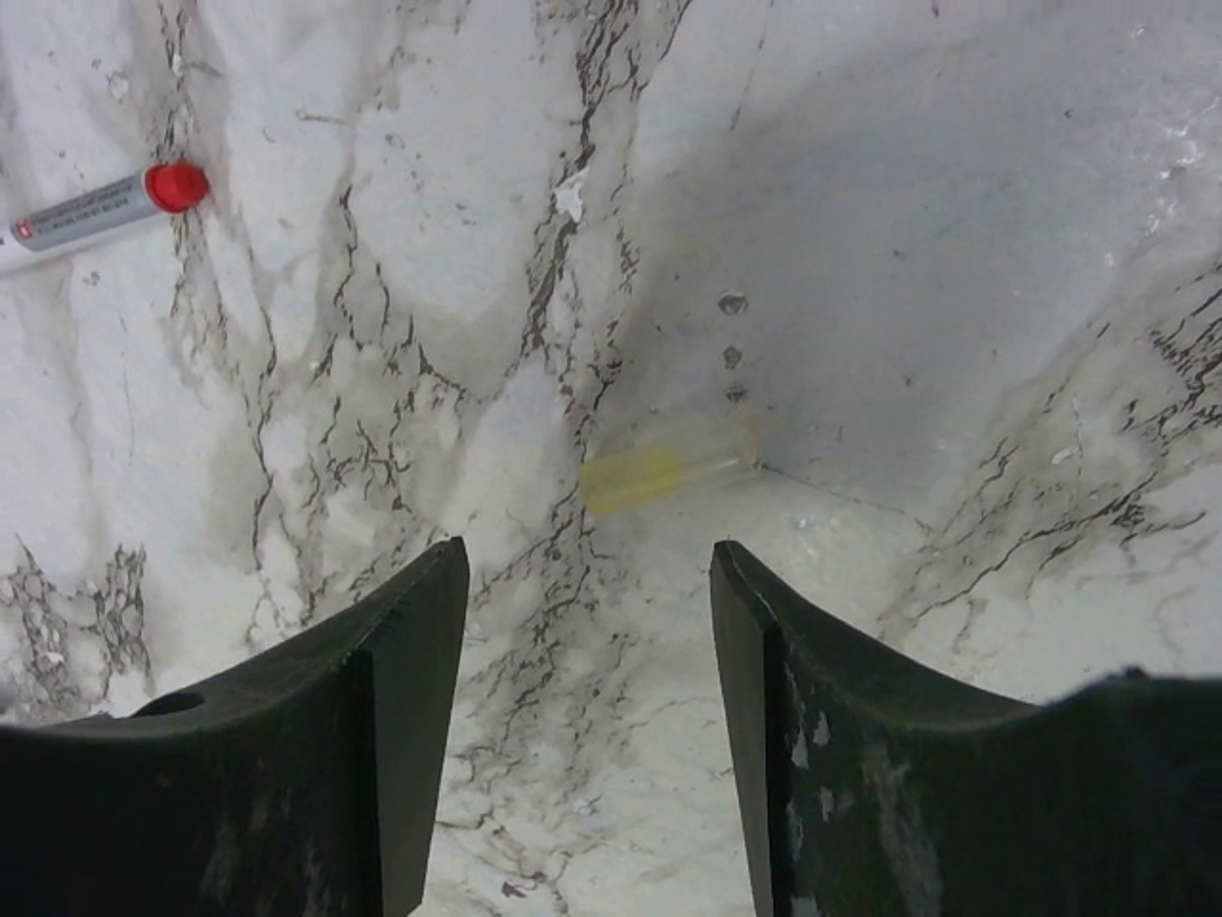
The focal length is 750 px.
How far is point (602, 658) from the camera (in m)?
0.199
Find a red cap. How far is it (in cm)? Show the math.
Location: (176, 186)
Opposite edges: (176, 163), (176, 213)
Span in pixels = 213 − 163 = 50 px
True span ≈ 1.1 cm
Depth = focal length × true span / span in pixels = 750 × 1.1 / 50 = 16.5 cm
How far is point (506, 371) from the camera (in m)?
0.168
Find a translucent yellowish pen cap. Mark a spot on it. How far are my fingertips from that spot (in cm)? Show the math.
Where the fingertips would meet: pixel (587, 562), depth ≈ 14.9 cm
Translucent yellowish pen cap: pixel (697, 449), depth ≈ 16.3 cm
Ahead = object depth − fingertip depth = 16.3 − 14.9 = 1.4 cm
Right of the fingertips ≈ 2.3 cm
Down from the fingertips ≈ -2.3 cm
Total distance = √(ahead² + right² + down²) = √(1.4² + 2.3² + (-2.3)²) = 3.5 cm
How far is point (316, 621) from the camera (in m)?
0.228
